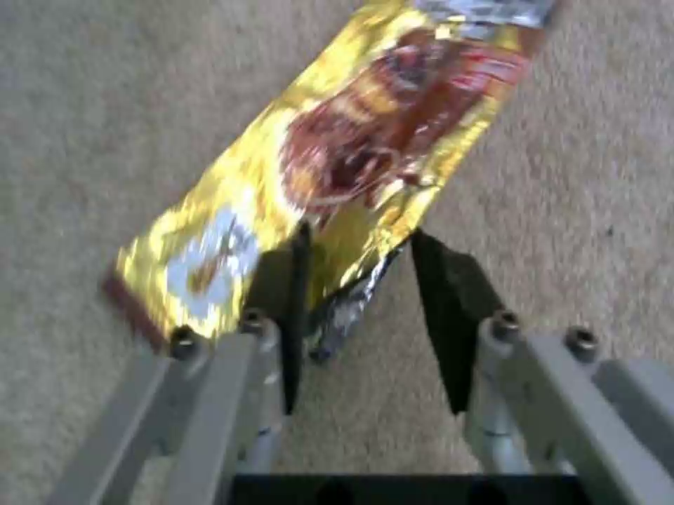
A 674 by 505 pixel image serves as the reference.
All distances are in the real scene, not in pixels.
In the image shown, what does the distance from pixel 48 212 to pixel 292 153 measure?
0.090 metres

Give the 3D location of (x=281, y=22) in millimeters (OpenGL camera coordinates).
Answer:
(-25, 79, -153)

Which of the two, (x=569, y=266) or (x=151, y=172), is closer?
(x=151, y=172)

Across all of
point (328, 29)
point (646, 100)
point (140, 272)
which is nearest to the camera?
point (140, 272)

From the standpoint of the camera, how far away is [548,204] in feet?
0.550

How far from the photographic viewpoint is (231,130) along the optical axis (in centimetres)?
14.1

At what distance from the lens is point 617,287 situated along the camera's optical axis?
169 millimetres

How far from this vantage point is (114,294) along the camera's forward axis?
0.123 m

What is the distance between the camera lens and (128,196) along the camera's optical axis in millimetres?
129

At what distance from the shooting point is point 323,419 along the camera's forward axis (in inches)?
5.19

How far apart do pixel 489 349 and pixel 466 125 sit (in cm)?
8.3

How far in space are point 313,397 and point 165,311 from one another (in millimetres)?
59

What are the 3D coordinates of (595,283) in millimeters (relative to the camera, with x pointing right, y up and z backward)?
(127, -11, -167)

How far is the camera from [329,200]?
0.428 feet

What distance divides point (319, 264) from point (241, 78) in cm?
7.2

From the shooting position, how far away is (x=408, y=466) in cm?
13.4

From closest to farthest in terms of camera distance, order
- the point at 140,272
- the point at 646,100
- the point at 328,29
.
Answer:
the point at 140,272 → the point at 328,29 → the point at 646,100

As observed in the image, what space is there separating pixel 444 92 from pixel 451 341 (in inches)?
3.28

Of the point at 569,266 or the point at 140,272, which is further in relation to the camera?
the point at 569,266

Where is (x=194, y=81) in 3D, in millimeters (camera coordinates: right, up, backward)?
(-60, 54, -141)

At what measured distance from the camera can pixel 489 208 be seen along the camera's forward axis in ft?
0.521
